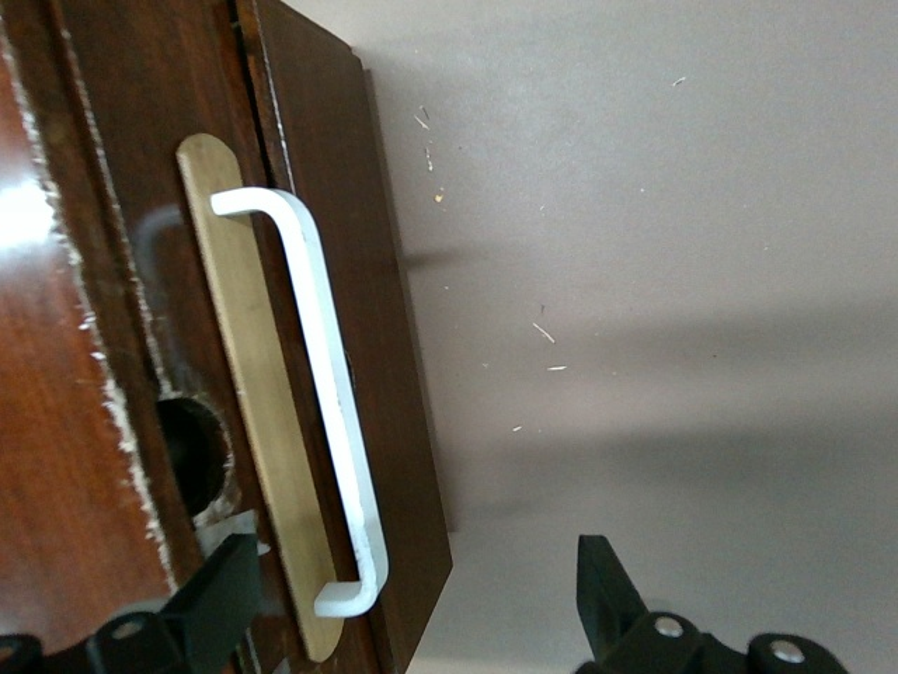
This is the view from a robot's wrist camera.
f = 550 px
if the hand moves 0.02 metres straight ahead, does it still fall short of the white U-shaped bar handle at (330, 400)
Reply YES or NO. YES
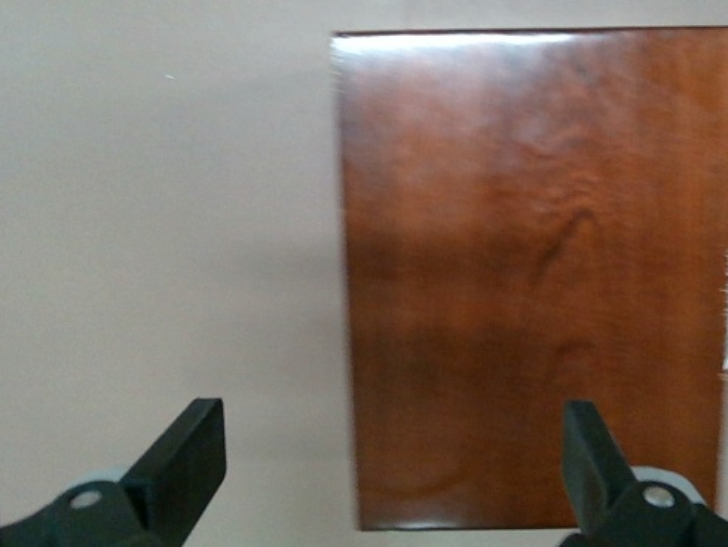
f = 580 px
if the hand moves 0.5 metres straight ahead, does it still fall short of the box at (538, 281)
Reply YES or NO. NO
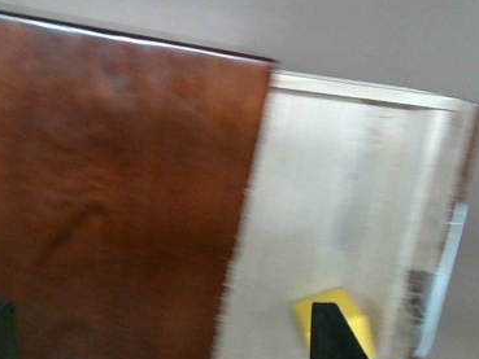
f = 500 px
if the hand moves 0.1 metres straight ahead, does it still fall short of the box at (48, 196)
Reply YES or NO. YES
